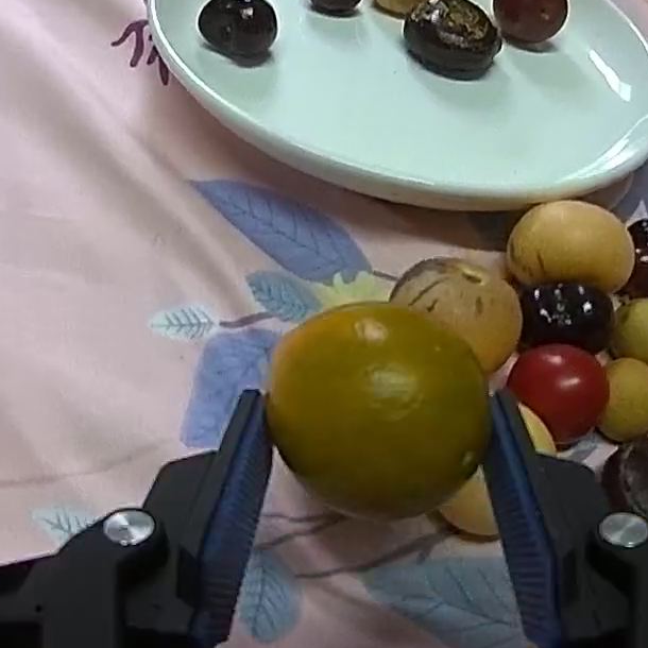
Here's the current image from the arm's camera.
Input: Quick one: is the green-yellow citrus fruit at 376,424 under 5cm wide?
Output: yes
